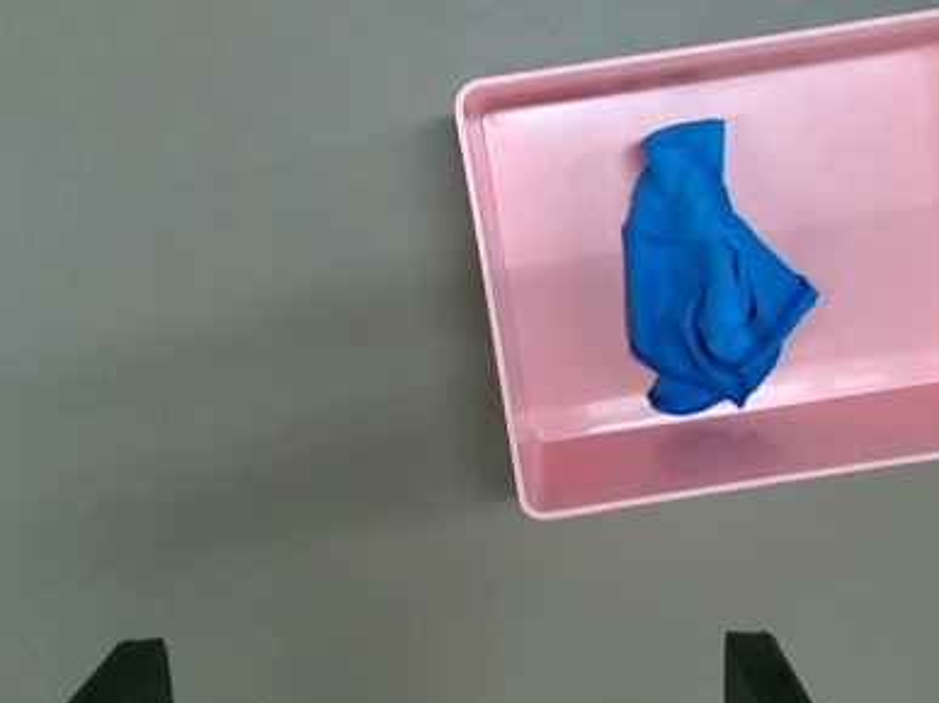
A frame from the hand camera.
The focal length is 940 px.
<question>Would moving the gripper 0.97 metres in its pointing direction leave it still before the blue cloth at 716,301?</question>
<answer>no</answer>
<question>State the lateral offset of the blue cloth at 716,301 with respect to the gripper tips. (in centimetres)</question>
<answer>13.6 centimetres right</answer>
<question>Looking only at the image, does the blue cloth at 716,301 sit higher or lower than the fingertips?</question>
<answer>higher</answer>
